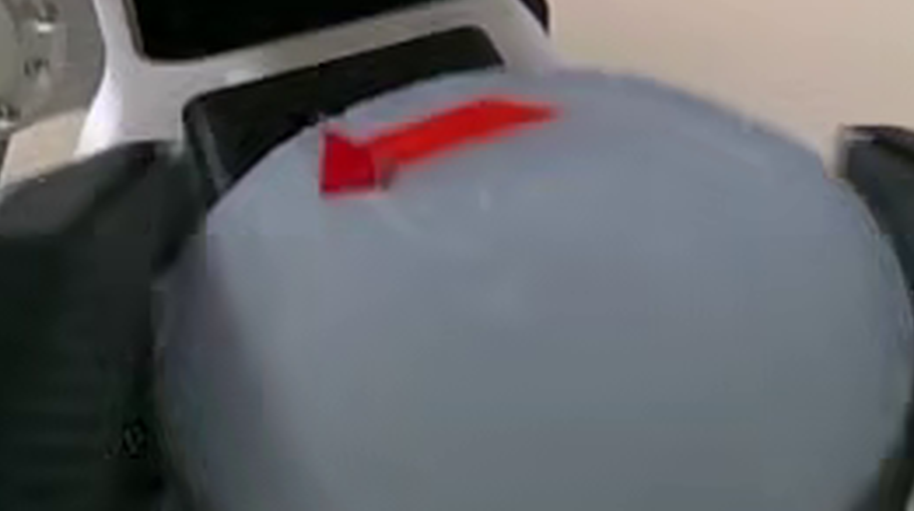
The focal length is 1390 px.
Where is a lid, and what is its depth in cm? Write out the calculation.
Position in the image: (537, 369)
Edges: (162, 404), (912, 404)
Span in pixels = 912 − 162 = 750 px
Real span ≈ 4.4 cm
Distance from the camera = focal length × real span ÷ span in pixels = 1390 × 4.4 ÷ 750 = 8.2 cm
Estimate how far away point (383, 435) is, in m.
0.076
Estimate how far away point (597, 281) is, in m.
0.081
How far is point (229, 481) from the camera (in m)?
0.079
